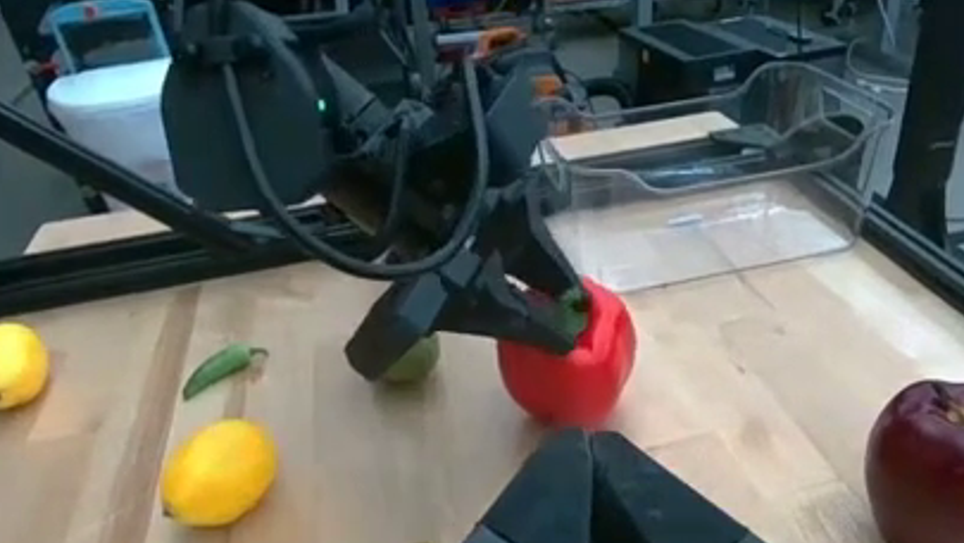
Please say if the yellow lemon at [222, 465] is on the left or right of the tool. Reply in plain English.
From what I can see, left.
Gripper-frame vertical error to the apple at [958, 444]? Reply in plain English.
The up/down offset of the apple at [958, 444] from the tool axis, in the gripper frame, is 10.8 centimetres down.
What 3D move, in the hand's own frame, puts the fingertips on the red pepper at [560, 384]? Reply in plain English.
Go 0.8 centimetres right, 12.4 centimetres down and 28.9 centimetres forward.
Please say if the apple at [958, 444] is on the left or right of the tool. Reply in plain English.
From what I can see, right.
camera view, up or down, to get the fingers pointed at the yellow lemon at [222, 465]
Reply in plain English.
Move the hand down.
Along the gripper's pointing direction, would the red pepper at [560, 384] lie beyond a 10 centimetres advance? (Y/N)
Y
